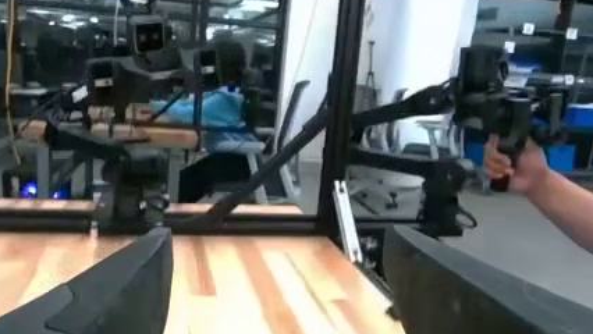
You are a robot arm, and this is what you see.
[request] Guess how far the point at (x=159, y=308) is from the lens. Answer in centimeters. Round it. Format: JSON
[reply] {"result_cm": 9}
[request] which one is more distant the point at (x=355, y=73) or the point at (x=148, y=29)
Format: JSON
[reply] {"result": "point at (x=355, y=73)"}
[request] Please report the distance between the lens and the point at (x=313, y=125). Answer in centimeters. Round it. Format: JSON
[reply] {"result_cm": 80}
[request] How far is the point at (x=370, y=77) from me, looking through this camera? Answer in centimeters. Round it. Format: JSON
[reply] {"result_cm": 448}
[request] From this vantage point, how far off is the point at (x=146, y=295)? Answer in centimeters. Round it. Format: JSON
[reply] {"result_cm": 8}
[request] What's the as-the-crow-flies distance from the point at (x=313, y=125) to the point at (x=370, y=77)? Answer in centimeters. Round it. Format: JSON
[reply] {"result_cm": 383}
